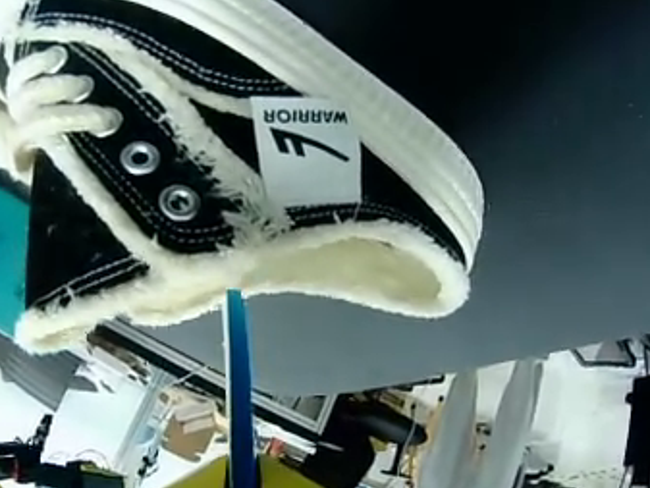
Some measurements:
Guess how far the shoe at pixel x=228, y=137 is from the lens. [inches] 4.6in
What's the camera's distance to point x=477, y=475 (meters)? 1.376m
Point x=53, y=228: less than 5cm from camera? nope
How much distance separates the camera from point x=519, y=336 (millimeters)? 258mm
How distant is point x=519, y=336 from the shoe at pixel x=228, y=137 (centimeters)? 23.7cm
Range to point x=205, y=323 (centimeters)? 49.8cm
